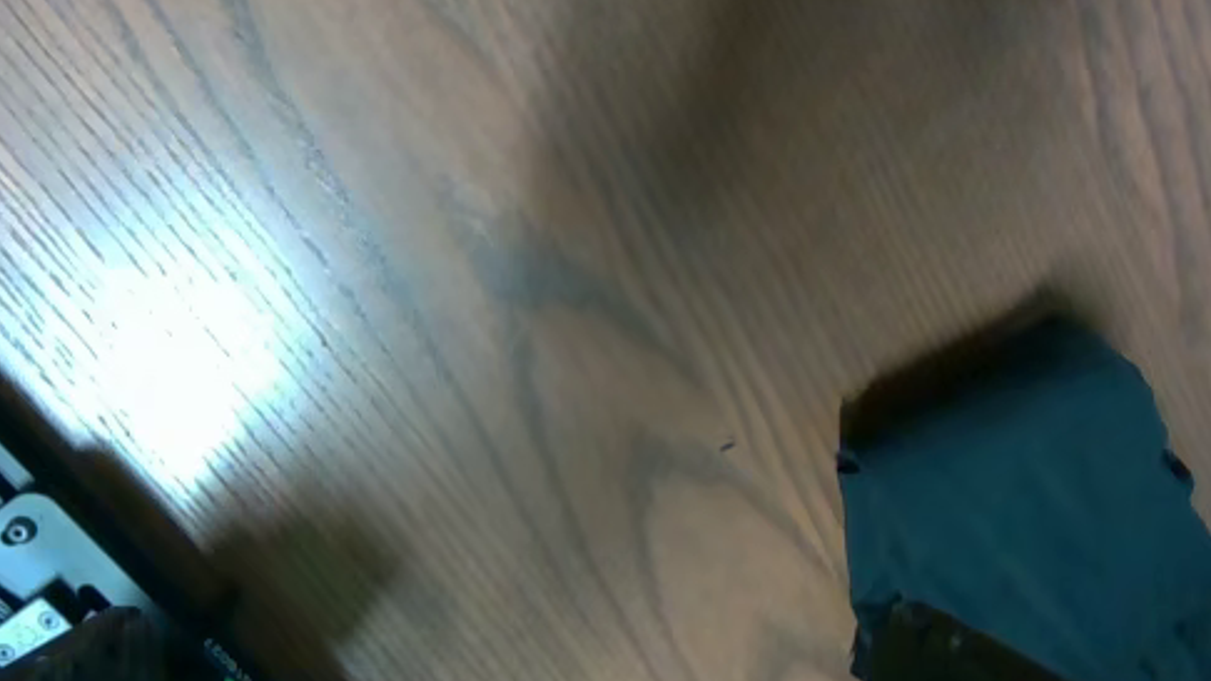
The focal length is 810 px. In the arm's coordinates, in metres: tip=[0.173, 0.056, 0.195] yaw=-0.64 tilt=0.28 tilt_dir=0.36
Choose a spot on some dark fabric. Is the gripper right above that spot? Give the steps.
Dark fabric: at (1025, 525)
Spot straight below the gripper: (430, 325)
Offset right in the picture ≈ 0.225 m
Offset up in the picture ≈ -0.074 m
Picture right, in the arm's axes = (cos(yaw), sin(yaw)) = (cos(-0.64), sin(-0.64)) = (0.802, -0.597)
Picture up, in the arm's axes = (-sin(yaw), cos(yaw)) = (0.597, 0.802)
Move = offset right × picture right + offset up × picture up = 0.225 × (0.802, -0.597) + (-0.074) × (0.597, 0.802) = (0.136, -0.194) m
Goal = tip + move = (0.173, 0.056) + (0.136, -0.194) = (0.309, -0.138) m
Distance to move = √(0.136² + (-0.194)²) = 0.237 m
Lined up (within 0.02 m)? 0.237 ≥ 0.02, so no
